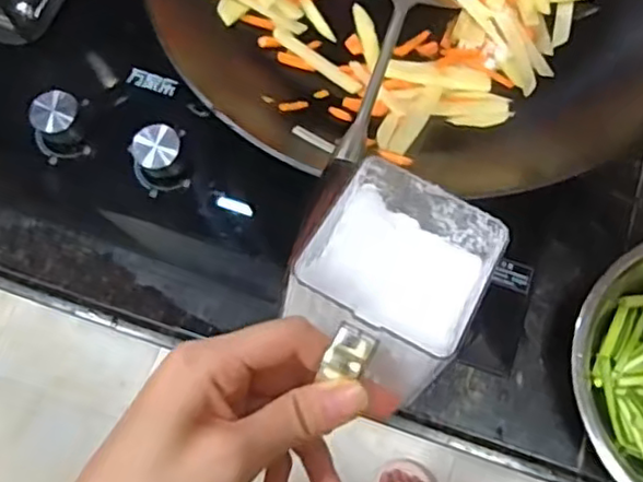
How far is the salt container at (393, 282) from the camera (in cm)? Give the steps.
Opposite edges: (485, 213), (380, 406)
Real size ≈ 10.2 cm
Size in the image = √((485 - 380)² + (406 - 213)²) = 220 px
Focal length ≈ 700 px
Distance from the camera = focal length × real size / size in the image = 700 × 10.2 / 220 = 32.5 cm
